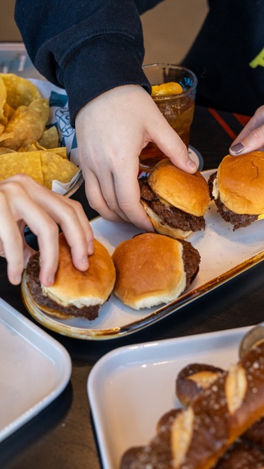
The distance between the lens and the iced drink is 71.6 cm.
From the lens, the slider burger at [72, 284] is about 55.5 cm away.
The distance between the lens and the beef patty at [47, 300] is 55.8 cm.
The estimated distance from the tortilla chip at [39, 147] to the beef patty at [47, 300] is 22.8 cm.
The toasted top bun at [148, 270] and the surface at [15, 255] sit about 11.5 cm from each other.
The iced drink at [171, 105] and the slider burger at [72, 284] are 24.8 cm apart.
